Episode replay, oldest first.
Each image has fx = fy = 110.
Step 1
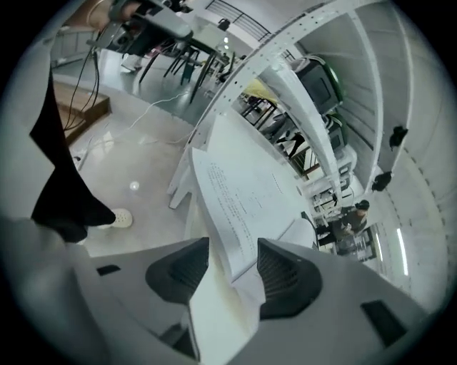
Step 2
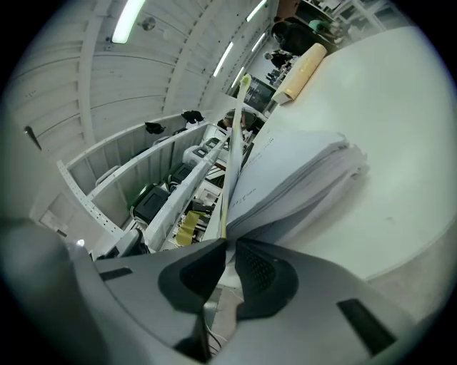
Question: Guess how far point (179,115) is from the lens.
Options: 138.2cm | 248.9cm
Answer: 138.2cm

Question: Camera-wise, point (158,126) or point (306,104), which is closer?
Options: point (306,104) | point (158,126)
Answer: point (306,104)

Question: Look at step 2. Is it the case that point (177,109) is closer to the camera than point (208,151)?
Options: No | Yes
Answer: No

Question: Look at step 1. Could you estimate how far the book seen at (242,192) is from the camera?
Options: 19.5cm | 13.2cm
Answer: 19.5cm

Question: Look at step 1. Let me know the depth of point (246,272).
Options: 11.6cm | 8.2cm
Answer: 11.6cm

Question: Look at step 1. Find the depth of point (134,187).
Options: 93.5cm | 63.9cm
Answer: 63.9cm

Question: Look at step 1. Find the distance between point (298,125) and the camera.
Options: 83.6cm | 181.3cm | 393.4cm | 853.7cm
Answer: 83.6cm

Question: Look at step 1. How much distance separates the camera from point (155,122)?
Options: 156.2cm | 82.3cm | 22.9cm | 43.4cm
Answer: 82.3cm

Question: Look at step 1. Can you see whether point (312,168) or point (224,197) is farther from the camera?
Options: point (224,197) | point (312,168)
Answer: point (312,168)

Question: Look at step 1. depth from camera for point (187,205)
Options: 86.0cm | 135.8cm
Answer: 86.0cm

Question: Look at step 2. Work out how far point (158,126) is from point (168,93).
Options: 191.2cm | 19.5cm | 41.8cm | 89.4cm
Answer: 191.2cm

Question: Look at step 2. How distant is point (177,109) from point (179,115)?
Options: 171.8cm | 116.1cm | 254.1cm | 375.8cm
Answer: 171.8cm

